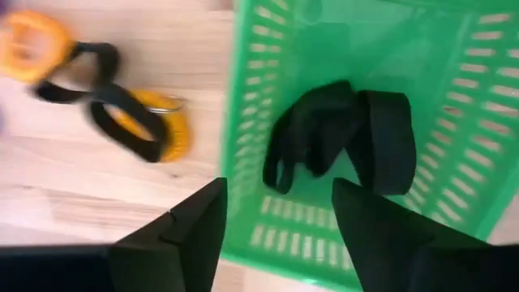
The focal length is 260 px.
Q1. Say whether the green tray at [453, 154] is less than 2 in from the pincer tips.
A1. no

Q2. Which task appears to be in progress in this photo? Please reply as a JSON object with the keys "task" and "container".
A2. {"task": "placing a black object into, or picking it out of, a container", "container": "green slotted basket"}

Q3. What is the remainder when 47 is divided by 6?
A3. The remainder is 5.

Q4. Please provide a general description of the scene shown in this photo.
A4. A green plastic basket with slotted sides rests on a light wooden surface and contains a black object. To its left lies a black and orange-yellow item, which appears blurred. Two dark gripper fingers extend into view from the bottom edge.

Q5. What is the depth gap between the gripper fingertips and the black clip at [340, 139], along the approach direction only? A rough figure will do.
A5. approx. 1 in

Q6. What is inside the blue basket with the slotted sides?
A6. The basket is green; it holds a black object.

